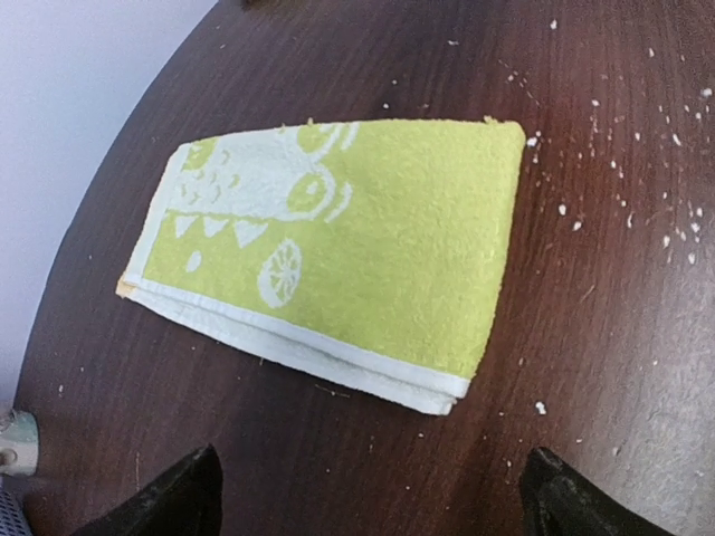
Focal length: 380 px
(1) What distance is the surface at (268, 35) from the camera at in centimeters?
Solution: 31.9
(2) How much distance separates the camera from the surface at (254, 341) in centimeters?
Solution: 17.5
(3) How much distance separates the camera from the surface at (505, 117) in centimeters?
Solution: 17.3
